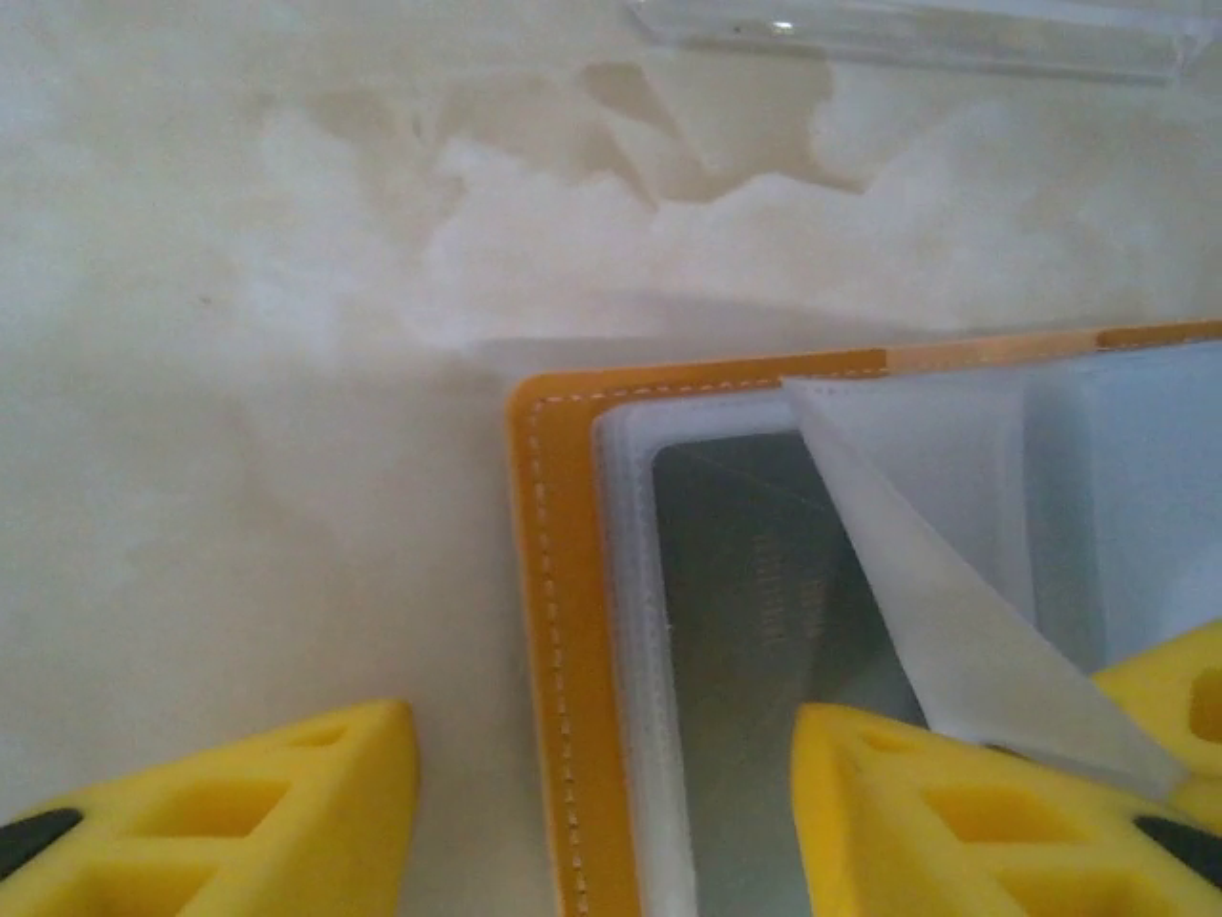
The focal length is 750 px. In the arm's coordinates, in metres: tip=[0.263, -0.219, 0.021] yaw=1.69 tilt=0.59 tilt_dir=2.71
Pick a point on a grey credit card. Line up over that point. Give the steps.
Grey credit card: pixel (766, 602)
Going straight down, the gripper lands at: (603, 737)
Offset right in the picture ≈ 0.021 m
Offset up in the picture ≈ 0.017 m
Picture right, in the arm's axes = (cos(yaw), sin(yaw)) = (cos(1.69), sin(1.69)) = (-0.119, 0.993)
Picture up, in the arm's axes = (-sin(yaw), cos(yaw)) = (-0.993, -0.119)
Move = offset right × picture right + offset up × picture up = 0.021 × (-0.119, 0.993) + 0.017 × (-0.993, -0.119) = (-0.019, 0.019) m
Goal = tip + move = (0.263, -0.219) + (-0.019, 0.019) = (0.244, -0.200) m
Length of the move = √((-0.019)² + 0.019²) = 0.027 m
Lined up before the move (within 0.02 m)? 0.027 ≥ 0.02, so no
